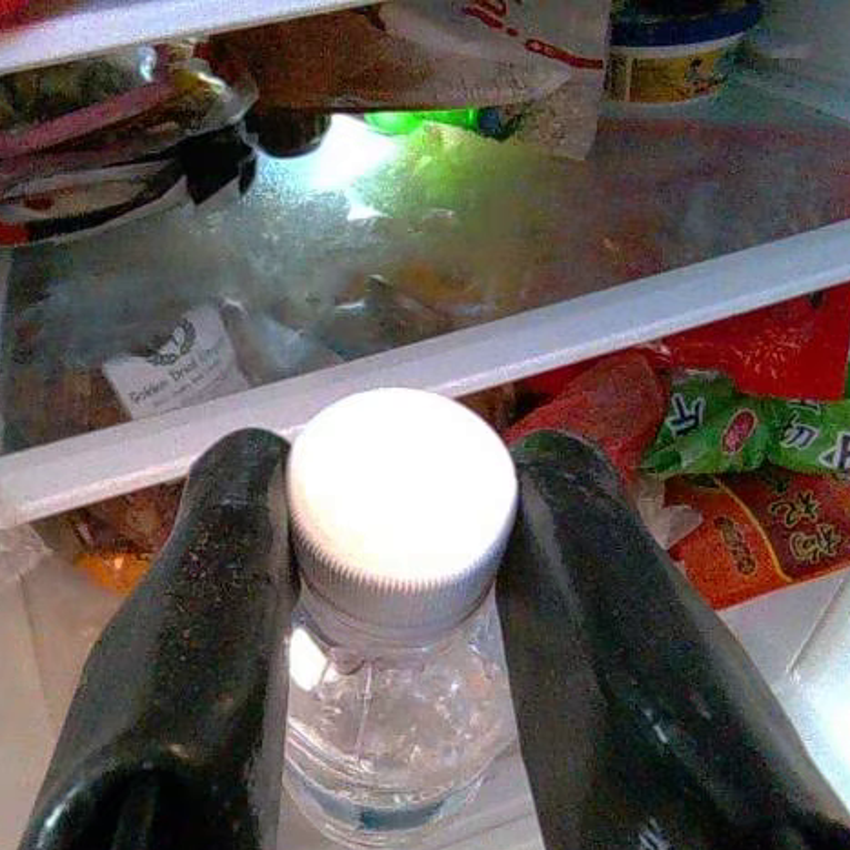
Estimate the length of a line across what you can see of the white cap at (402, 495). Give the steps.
Actual size ≈ 3.1 cm
Edge pixels: (402, 390), (402, 639)
Size in the image = 639 − 390 = 249 px
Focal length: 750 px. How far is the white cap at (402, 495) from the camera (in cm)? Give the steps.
Depth = focal length × actual size ÷ size in the image = 750 × 3.1 ÷ 249 = 9.3 cm
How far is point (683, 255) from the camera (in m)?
0.45
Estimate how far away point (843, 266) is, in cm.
36.6
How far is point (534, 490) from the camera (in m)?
0.08
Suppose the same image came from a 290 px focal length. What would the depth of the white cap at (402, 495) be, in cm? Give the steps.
Depth = focal length × actual size ÷ size in the image = 290 × 3.1 ÷ 249 = 3.6 cm
